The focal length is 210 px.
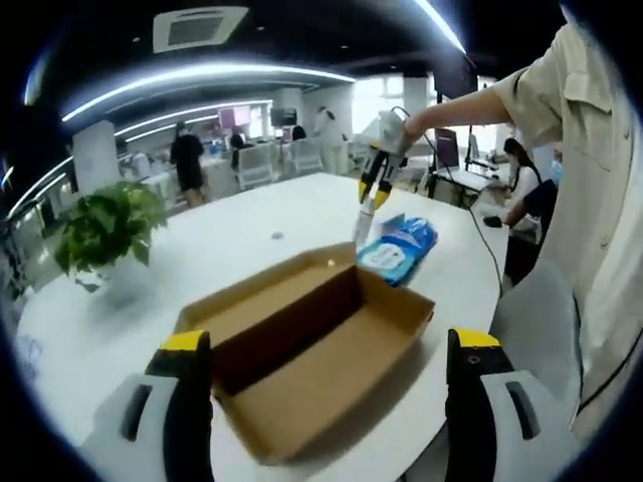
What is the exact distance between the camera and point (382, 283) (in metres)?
0.323

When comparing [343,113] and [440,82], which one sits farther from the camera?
[343,113]

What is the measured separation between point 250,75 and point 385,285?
18.250 ft

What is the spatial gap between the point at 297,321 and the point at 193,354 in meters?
0.235

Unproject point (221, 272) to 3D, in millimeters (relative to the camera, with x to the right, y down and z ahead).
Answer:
(-268, 83, 474)

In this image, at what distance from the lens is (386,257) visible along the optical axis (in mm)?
453

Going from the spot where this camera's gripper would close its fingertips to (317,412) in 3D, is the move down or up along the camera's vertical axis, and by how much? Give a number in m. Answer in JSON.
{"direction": "down", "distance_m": 0.175}

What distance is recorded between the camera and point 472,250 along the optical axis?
20.87 inches

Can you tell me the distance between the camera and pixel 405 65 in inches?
130.32

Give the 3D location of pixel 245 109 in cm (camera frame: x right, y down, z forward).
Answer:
(-138.2, -212.5, 282.4)

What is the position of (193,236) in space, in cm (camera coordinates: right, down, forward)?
(-48.6, -1.0, 64.5)

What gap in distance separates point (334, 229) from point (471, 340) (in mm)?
586

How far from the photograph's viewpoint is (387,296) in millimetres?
325

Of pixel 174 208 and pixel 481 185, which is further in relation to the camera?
pixel 174 208

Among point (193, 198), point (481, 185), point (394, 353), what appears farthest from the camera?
point (193, 198)

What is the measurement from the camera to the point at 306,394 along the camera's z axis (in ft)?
0.768

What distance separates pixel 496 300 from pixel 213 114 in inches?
252.29

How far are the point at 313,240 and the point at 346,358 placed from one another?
37.1 cm

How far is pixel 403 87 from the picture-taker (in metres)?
4.027

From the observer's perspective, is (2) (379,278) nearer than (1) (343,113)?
Yes

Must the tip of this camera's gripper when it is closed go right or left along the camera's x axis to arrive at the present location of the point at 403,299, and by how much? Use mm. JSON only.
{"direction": "right", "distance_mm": 115}

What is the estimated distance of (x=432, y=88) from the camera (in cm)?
360.6

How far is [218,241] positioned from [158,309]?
1.017ft

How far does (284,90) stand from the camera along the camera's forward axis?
16.819 ft

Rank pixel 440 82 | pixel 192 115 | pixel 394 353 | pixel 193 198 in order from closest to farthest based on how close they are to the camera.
1. pixel 394 353
2. pixel 440 82
3. pixel 193 198
4. pixel 192 115

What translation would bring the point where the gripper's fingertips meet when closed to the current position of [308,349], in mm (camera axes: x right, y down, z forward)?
(-30, 124, 178)

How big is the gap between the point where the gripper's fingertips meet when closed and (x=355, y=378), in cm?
20.2
